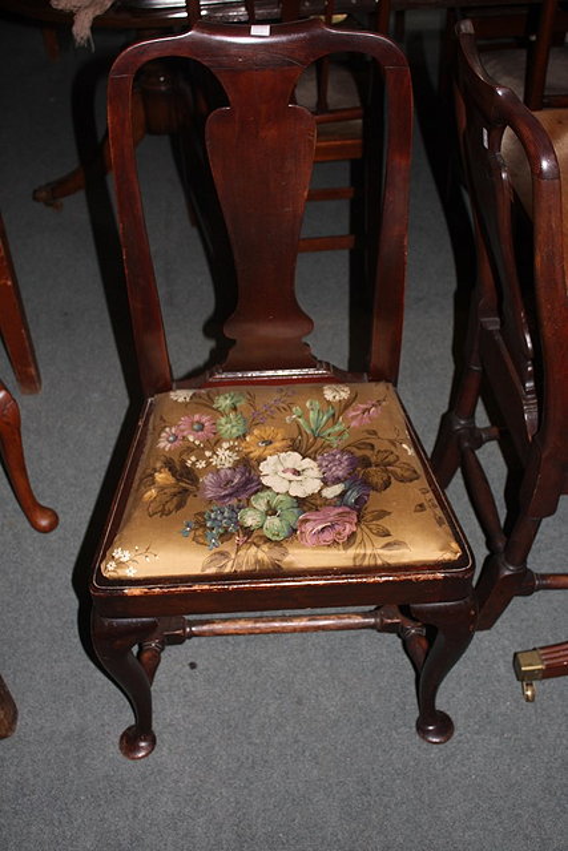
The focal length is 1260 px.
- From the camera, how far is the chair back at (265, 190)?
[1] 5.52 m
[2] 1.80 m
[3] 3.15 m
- 2
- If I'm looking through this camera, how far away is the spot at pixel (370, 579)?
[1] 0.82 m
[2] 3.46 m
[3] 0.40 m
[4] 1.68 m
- 4
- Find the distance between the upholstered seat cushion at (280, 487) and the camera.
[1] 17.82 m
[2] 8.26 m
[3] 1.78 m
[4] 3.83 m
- 3
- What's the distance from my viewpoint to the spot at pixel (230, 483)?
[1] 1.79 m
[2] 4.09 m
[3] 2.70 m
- 1
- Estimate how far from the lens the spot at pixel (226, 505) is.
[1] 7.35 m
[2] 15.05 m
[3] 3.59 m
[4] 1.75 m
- 4
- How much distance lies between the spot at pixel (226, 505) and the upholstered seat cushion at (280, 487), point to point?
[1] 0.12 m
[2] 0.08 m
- 2
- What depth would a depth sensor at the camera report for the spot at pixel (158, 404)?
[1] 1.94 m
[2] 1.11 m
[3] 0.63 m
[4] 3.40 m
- 1
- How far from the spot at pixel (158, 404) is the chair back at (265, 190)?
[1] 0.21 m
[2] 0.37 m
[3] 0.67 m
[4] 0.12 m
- 2
